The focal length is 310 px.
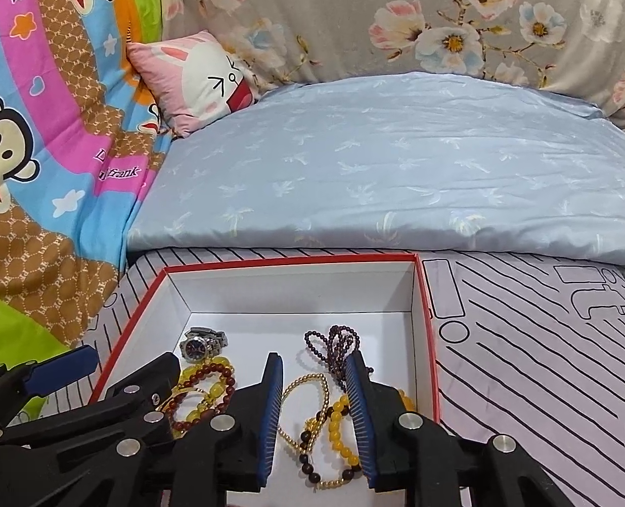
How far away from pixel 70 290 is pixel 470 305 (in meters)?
0.52

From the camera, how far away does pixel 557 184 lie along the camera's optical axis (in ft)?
1.13

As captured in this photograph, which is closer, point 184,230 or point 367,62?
point 184,230

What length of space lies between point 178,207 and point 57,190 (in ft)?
0.81

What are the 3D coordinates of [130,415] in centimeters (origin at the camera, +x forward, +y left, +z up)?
(7.8, 5.9, -5.0)

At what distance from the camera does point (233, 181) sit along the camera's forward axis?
458mm

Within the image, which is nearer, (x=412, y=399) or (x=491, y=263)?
(x=412, y=399)

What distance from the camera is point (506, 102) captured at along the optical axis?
2.178 ft

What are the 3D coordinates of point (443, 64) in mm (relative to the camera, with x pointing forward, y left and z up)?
(818, -416, 624)

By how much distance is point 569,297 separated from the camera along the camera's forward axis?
0.23 metres

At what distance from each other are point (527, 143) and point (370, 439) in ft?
2.00

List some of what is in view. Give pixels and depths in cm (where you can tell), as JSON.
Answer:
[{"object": "grey striped sheet", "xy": [537, 374], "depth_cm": 18.8}, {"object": "dark purple bead strand", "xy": [330, 346]}, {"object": "yellow bead bracelet", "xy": [340, 431]}, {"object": "gold bead chain", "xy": [305, 391]}]

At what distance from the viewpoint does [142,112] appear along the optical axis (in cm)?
67.0

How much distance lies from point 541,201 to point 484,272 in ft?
0.49

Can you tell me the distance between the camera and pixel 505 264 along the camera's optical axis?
285 millimetres

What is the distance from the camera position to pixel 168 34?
0.75 metres

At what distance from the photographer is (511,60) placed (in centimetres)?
71.4

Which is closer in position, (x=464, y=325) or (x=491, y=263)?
(x=464, y=325)
